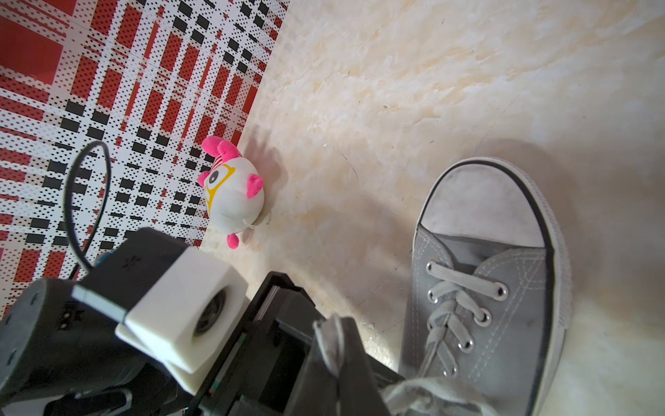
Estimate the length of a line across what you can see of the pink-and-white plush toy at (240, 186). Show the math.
Physical span ≈ 10.1 cm
Opposite edges: (205, 198), (263, 180)
Apparent span = sqrt((263 - 205)^2 + (198 - 180)^2) = 61 px
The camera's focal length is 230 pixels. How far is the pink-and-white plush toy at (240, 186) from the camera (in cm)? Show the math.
Distance from the camera = focal length * physical span / apparent span = 230 * 10.1 / 61 = 38.1 cm
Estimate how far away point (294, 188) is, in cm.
36.1
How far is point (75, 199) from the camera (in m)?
0.48
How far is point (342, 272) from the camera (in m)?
0.26
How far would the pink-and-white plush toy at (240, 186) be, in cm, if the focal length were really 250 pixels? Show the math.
Distance from the camera = focal length * physical span / apparent span = 250 * 10.1 / 61 = 41.4 cm
